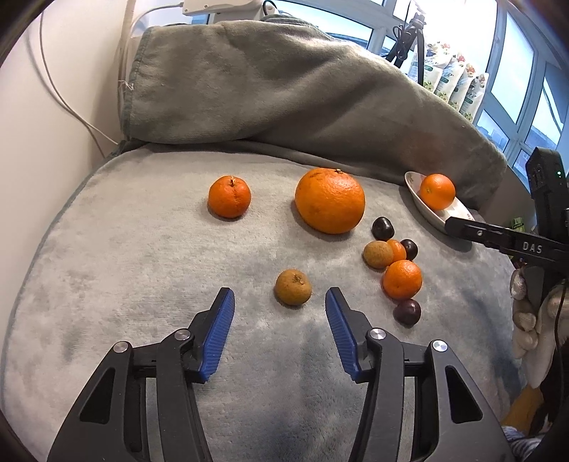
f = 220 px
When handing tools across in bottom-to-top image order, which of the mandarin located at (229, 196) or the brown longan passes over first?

The brown longan

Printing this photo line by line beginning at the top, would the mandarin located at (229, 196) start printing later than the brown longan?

No

